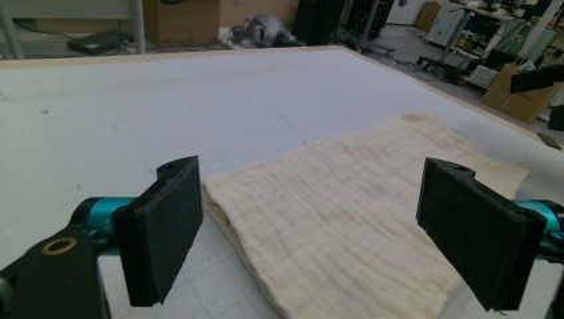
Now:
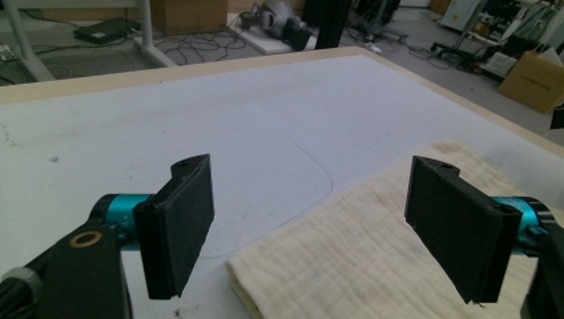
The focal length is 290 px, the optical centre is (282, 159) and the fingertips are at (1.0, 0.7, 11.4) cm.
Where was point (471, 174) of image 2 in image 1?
[435, 138]
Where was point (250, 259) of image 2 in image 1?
[221, 181]
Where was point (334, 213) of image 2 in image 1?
[303, 156]
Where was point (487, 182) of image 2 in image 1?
[450, 144]
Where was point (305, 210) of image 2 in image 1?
[277, 157]
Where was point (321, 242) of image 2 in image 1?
[289, 175]
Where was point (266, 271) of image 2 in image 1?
[236, 190]
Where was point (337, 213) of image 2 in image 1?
[305, 156]
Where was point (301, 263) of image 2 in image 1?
[268, 188]
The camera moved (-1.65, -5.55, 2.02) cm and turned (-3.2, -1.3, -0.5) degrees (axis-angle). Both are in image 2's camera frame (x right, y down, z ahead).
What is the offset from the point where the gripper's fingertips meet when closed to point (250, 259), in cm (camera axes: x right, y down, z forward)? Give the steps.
In image 1: (221, 181)
Lens distortion: small
With the camera's turn undone = (221, 181) rotated by (3.2, 1.3, 0.5) degrees = (228, 164)
Shift in y = 164 - 259 = -95 px
Pixels from centre = 164 - 159 = 5 px
Depth = (focal length * move down - pixels from centre * move ahead) / shift = (290 * (-5.55) - 5 * 2.02) / (-95) = (-1609.5 - 10.1) / (-95) = -1619.6 / (-95) = 17.0 cm
Right of the camera = (x - centre x) * depth / focal length = (250 - 282) * 17.0 / 290 = -1.9 cm
Down from the camera = (y - centre y) * depth / focal length = (259 - 159) * 17.0 / 290 = 5.9 cm
Offset = (right, down, depth) - fingertips = (-1.9, 5.9, 17.0) - (1.0, 0.7, 11.4) = (-2.9, 5.2, 5.6) cm
Between the fingers? no
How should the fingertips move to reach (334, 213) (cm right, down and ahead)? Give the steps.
In image 1: (303, 156)
Lens distortion: small
With the camera's turn undone = (303, 156) rotated by (3.2, 1.3, 0.5) degrees = (310, 140)
Shift in y = 140 - 213 = -73 px
Pixels from centre = 140 - 159 = -19 px
Depth = (focal length * move down - pixels from centre * move ahead) / shift = (290 * (-5.55) - (-19) * 2.02) / (-73) = (-1609.5 - (-38.38)) / (-73) = -1571.12 / (-73) = 21.5 cm
Right of the camera = (x - centre x) * depth / focal length = (334 - 282) * 21.5 / 290 = 3.9 cm
Down from the camera = (y - centre y) * depth / focal length = (213 - 159) * 21.5 / 290 = 4.0 cm
Offset = (right, down, depth) - fingertips = (3.9, 4.0, 21.5) - (1.0, 0.7, 11.4) = (2.9, 3.3, 10.1) cm
Between the fingers? no
